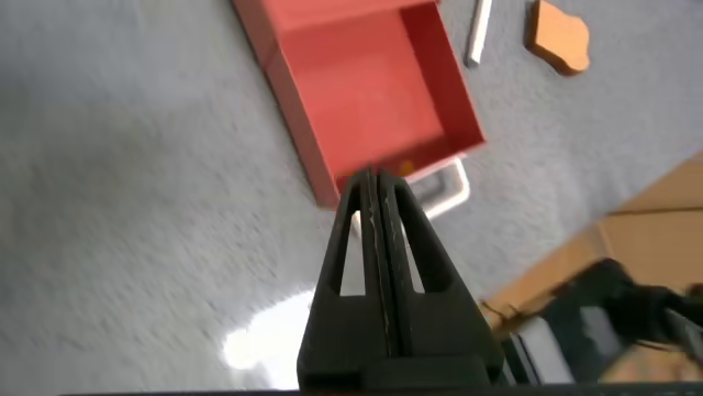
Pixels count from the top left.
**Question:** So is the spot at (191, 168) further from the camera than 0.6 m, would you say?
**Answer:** no

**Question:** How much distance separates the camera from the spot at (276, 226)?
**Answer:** 0.357 m

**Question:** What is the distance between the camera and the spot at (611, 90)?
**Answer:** 0.615 m

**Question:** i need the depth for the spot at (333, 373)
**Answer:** 0.067 m

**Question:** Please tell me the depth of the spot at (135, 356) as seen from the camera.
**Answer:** 0.297 m

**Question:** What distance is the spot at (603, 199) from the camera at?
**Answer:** 0.574 m

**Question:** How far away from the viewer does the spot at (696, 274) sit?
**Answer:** 1.430 m

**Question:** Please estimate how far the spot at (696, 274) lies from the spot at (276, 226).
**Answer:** 1.866 m

